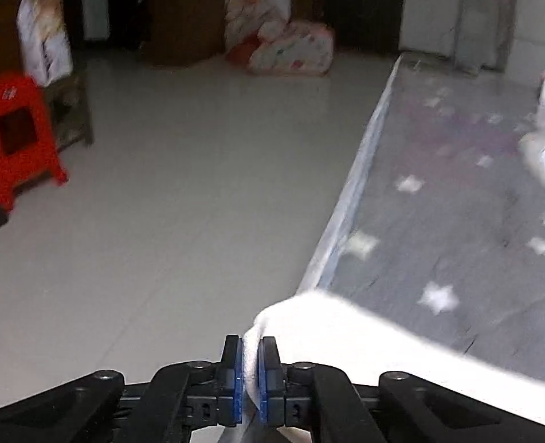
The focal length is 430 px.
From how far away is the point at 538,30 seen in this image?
3.30m

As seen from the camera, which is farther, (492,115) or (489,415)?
(492,115)

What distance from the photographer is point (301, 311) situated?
0.605 feet

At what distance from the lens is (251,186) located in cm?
173.3

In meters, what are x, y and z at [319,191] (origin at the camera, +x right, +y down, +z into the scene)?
(0.192, -0.122, 1.734)

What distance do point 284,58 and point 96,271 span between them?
8.106ft

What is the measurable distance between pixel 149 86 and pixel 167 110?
627mm

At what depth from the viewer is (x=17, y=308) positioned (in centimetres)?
107.2

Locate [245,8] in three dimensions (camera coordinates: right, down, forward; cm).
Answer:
(-23.3, -202.2, 368.9)

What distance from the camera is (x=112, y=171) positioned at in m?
1.82

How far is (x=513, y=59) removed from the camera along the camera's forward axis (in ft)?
11.66

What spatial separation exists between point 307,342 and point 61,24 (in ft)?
6.40

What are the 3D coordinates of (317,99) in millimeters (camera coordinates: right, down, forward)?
(306, -825, 2793)

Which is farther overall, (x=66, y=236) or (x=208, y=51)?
(x=208, y=51)

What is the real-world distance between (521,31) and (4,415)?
4.59m

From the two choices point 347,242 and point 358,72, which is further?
point 358,72

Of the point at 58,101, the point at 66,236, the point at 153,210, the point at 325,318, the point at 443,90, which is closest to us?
the point at 325,318

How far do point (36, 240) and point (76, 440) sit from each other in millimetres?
1529

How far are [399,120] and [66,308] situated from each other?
102.2 centimetres

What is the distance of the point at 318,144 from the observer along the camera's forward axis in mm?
2143

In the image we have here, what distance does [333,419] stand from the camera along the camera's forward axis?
0.07 m

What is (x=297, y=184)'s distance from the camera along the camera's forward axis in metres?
1.78

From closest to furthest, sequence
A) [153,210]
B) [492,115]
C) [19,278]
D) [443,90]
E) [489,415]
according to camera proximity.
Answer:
[489,415], [492,115], [443,90], [19,278], [153,210]
